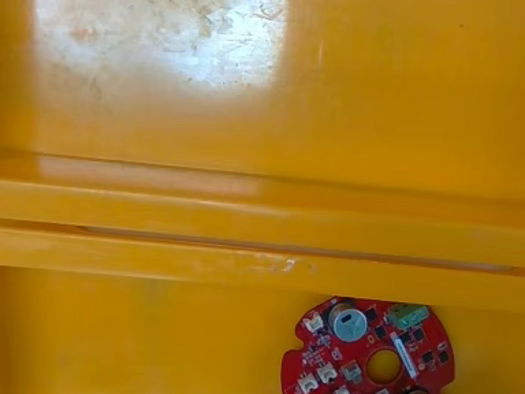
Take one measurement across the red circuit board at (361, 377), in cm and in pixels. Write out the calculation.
Actual size ~ 8.7 cm
Edges: (282, 368), (442, 388)
Apparent size = sqrt((442 - 282)**2 + (388 - 368)**2) = 161 px
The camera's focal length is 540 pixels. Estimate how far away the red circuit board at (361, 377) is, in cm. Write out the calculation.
Distance from the camera = focal length * actual size / apparent size = 540 * 8.7 / 161 = 29.2 cm
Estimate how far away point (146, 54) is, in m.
0.24
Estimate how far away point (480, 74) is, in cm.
25.0
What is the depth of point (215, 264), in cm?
20.4
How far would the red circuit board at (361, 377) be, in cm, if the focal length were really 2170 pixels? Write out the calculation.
Distance from the camera = focal length * actual size / apparent size = 2170 * 8.7 / 161 = 117.3 cm
